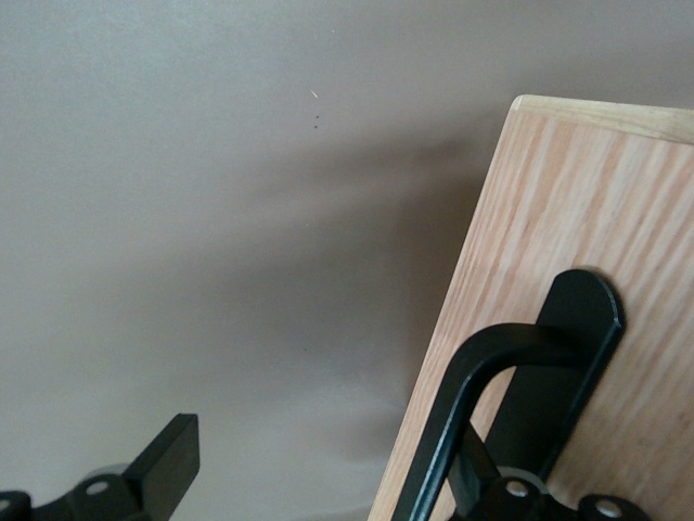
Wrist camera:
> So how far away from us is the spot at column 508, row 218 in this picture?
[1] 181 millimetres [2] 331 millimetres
[1] 181 millimetres
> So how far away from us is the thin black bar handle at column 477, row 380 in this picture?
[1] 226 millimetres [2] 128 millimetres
[2] 128 millimetres
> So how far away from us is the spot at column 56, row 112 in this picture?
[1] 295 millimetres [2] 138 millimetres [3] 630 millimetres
[1] 295 millimetres
